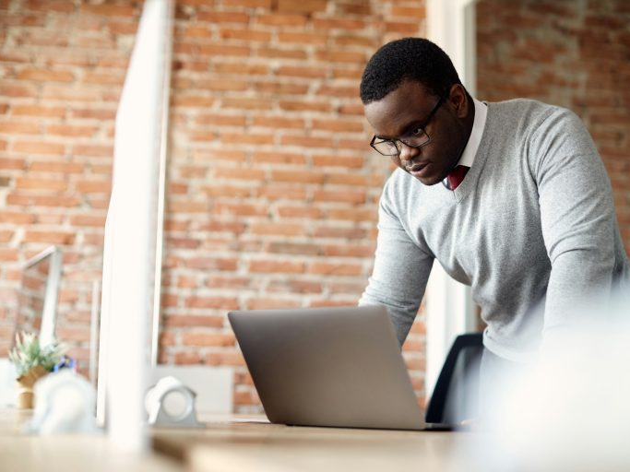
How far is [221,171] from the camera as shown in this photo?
12.0 feet

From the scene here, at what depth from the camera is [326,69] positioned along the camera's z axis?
3765 mm

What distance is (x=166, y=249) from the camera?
3562 millimetres

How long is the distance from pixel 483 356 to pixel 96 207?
206 centimetres

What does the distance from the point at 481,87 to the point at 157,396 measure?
2.77 m

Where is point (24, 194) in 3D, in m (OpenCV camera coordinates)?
(-1.24, -0.18, 3.52)

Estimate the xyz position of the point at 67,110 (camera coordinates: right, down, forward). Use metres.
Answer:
(-1.08, -0.55, 3.62)

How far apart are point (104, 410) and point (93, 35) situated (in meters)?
2.98

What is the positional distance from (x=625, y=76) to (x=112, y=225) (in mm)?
2862

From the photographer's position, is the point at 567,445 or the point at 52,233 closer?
the point at 567,445

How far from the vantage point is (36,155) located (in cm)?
356

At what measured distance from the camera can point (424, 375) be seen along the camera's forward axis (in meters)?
3.61

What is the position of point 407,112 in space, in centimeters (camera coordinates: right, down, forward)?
(19, -25, 169)

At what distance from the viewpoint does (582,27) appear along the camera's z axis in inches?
140

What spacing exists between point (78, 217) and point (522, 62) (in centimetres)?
203

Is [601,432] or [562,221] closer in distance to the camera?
[601,432]

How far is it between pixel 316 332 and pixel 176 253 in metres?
2.33

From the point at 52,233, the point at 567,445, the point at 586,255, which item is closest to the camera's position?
the point at 567,445

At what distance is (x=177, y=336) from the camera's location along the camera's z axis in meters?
3.52

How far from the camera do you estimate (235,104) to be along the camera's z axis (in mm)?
3713

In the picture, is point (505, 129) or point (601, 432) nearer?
point (601, 432)

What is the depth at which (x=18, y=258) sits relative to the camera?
11.4ft

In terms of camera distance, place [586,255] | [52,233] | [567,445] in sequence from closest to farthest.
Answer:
[567,445] → [586,255] → [52,233]
